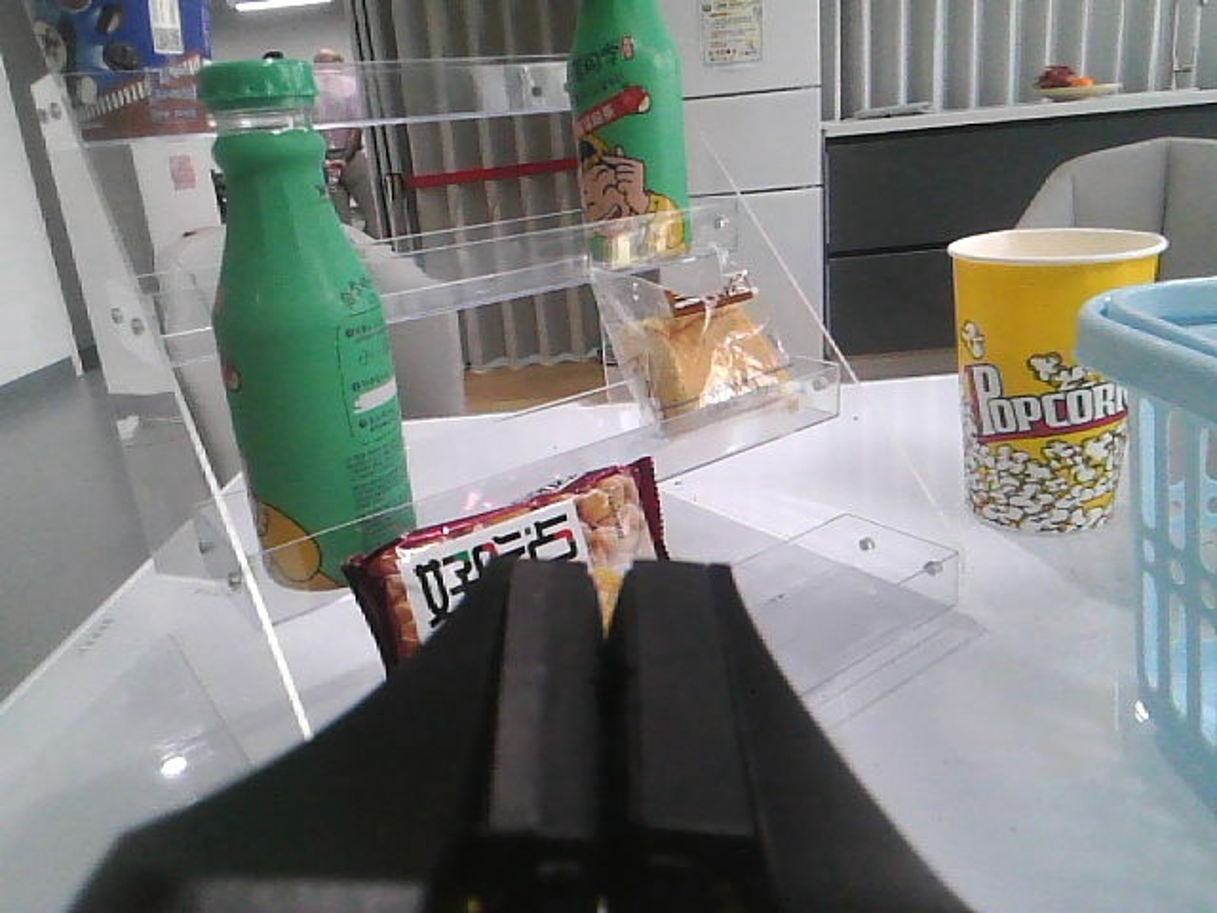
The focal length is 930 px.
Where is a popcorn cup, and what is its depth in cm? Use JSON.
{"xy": [1046, 419], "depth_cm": 56.1}
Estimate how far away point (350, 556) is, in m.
0.374
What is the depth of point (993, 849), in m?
0.354
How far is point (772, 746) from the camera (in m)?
0.080
